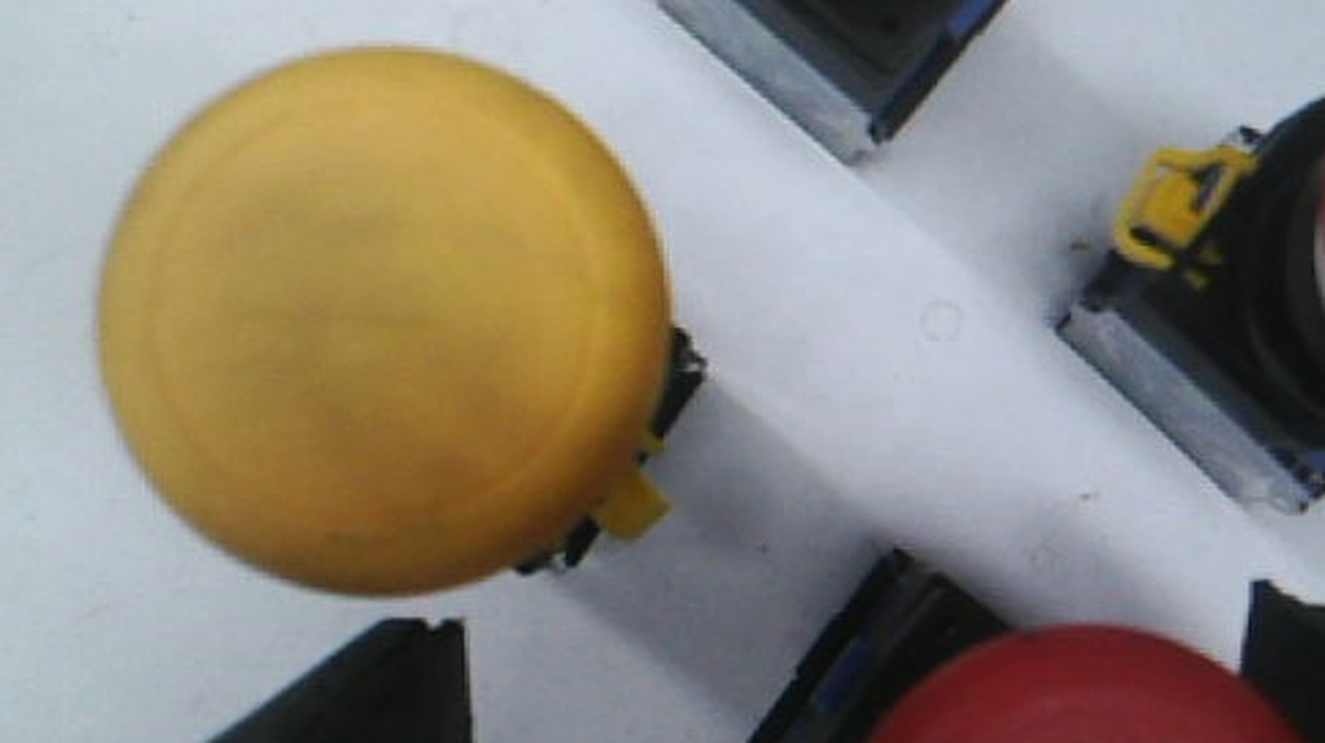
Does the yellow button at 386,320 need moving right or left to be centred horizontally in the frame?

right

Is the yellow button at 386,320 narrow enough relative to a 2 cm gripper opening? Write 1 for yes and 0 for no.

0

